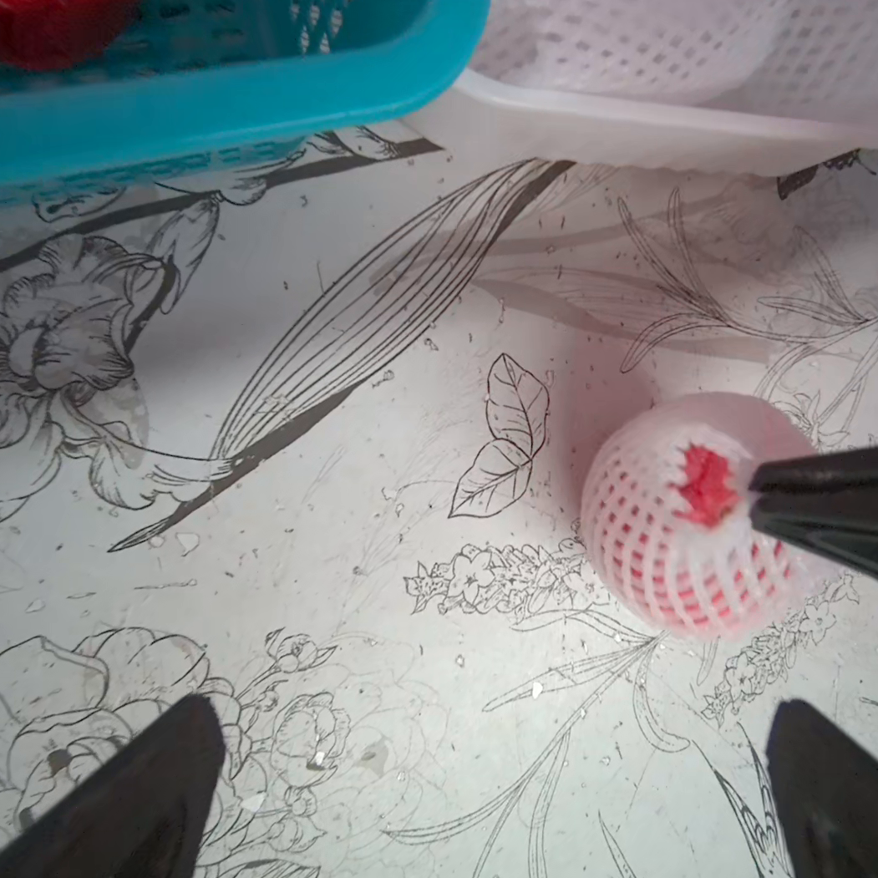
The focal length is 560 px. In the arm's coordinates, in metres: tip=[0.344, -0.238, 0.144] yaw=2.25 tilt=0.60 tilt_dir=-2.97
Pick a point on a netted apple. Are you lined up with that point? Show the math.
Netted apple: pixel (650, 545)
Spot straight below the gripper: (390, 569)
Gap right in the picture ~ 0.072 m
Gap up in the picture ~ 0.016 m
Picture right, in the arm's axes = (cos(yaw), sin(yaw)) = (cos(2.25), sin(2.25)) = (-0.628, 0.778)
Picture up, in the arm's axes = (-sin(yaw), cos(yaw)) = (-0.778, -0.628)
Move = gap right * picture right + gap up * picture up = 0.072 * (-0.628, 0.778) + 0.016 * (-0.778, -0.628) = (-0.058, 0.046) m
Goal = tip + move = (0.344, -0.238) + (-0.058, 0.046) = (0.286, -0.192) m
Distance to move = sqrt((-0.058)**2 + 0.046**2) = 0.074 m
Lined up (within 0.02 m)? 0.074 >= 0.02, so no
